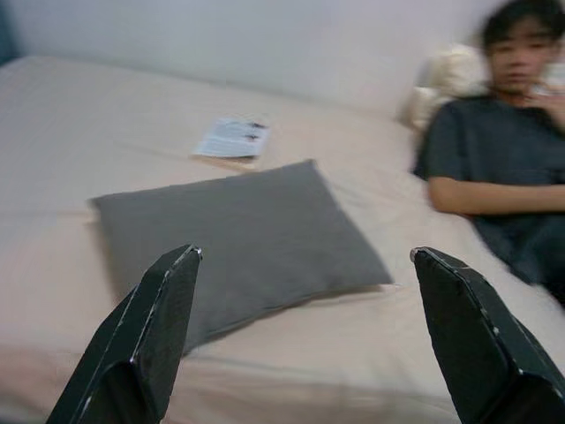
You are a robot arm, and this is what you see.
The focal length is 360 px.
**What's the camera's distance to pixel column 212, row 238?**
515 mm.

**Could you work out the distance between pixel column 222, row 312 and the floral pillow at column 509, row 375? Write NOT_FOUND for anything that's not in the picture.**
NOT_FOUND

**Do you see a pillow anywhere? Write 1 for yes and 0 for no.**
1

